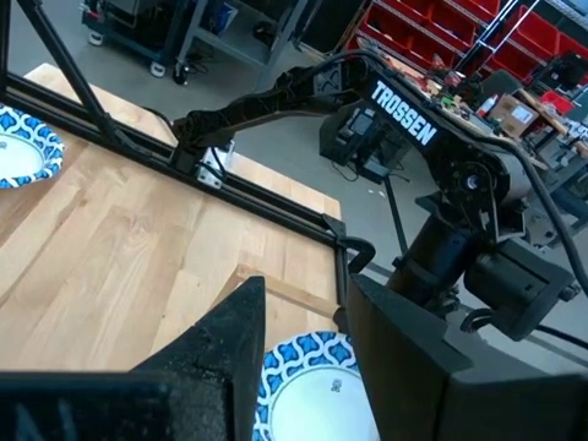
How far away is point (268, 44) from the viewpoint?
128.44 inches

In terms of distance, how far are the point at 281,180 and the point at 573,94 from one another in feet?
14.536

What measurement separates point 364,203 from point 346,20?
2.268m

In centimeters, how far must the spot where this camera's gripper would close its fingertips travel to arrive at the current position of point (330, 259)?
73.7

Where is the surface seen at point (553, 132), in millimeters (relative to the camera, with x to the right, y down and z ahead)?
(2310, -784, 3678)

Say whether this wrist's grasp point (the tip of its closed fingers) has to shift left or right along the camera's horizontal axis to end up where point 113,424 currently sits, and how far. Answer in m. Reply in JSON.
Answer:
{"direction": "left", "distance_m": 0.019}

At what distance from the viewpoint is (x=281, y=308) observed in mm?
676

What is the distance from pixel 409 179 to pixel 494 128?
0.776m

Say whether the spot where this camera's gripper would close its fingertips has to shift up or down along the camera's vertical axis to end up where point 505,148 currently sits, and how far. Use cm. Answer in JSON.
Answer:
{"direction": "up", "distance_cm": 8.6}

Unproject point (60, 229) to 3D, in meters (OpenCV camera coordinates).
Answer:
(-0.348, 0.014, 0.564)

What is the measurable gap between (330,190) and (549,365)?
5.945 ft

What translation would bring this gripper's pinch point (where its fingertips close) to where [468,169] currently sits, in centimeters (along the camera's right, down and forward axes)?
(15.5, -6.5, 26.2)

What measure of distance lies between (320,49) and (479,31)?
1.613m

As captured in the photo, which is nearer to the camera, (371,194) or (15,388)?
(15,388)

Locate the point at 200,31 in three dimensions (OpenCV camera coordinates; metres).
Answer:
(-0.656, -1.319, 2.711)

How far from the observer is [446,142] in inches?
15.17

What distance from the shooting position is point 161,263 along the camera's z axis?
0.613 metres

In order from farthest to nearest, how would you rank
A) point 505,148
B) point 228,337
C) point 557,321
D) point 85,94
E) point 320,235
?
point 557,321
point 320,235
point 85,94
point 505,148
point 228,337

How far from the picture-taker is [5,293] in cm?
46.4

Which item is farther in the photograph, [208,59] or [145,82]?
[208,59]

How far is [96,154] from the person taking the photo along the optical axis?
2.308ft

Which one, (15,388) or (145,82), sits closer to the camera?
(15,388)

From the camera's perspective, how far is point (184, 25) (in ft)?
8.789

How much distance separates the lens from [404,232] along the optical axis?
293.6 cm

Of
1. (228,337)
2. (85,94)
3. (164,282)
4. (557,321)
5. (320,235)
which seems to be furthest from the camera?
(557,321)

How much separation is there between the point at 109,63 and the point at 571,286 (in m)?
2.894

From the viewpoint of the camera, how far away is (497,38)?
4.181 metres
